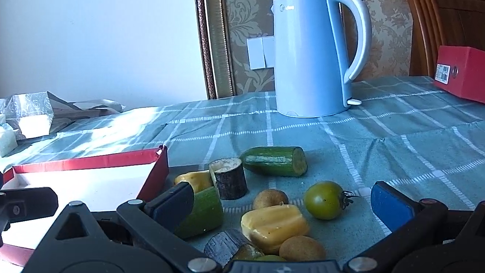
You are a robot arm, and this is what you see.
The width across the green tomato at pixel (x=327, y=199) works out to 1.3 inches.
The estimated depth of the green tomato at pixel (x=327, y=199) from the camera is 8.5 inches.
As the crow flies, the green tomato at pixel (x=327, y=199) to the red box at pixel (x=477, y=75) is 15.6 inches.
